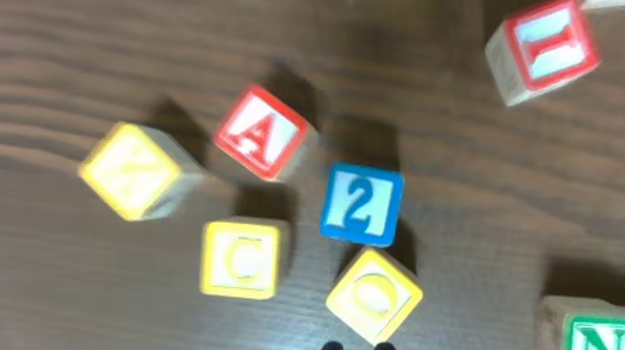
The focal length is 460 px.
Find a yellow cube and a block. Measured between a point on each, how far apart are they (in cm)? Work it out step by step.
Yellow cube: at (376, 293), depth ~ 18.6 cm
Block: at (541, 53), depth ~ 17.8 cm
Difference in the image plane ~ 11.5 cm
Depth difference = 18.6 - 17.8 = 0.8 cm
Straight-line distance = sqrt(difference in the image plane**2 + depth difference**2) = sqrt(11.5**2 + 0.8**2) = 11.5 cm
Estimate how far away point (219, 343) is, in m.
0.22
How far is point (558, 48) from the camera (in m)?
0.18
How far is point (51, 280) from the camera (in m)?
0.22
